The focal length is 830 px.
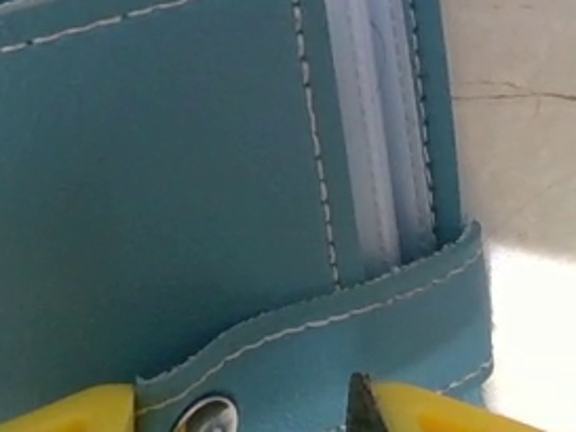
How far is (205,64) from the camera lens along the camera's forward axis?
0.277 ft

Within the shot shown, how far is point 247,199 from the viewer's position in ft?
0.30

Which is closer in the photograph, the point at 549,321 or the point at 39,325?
the point at 39,325

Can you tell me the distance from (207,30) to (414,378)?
53mm

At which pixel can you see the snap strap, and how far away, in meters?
(275,416), 0.101 meters

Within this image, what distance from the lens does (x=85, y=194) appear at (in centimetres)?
8.6

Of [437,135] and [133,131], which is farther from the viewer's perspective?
[437,135]

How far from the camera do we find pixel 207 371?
0.310 ft

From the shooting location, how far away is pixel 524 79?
104mm

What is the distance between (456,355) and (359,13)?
47 millimetres

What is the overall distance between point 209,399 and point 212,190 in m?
0.02

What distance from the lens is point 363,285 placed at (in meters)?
0.10

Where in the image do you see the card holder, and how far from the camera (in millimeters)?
(45,199), 84 millimeters

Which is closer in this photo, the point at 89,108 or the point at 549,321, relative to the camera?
the point at 89,108

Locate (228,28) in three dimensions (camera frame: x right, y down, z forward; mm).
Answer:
(-6, -19, 84)

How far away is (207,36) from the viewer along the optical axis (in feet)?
0.27

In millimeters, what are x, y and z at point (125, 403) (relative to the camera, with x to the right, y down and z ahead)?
(-16, 19, 85)

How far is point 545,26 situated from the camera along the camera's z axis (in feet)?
0.33

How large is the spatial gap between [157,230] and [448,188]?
0.04 meters
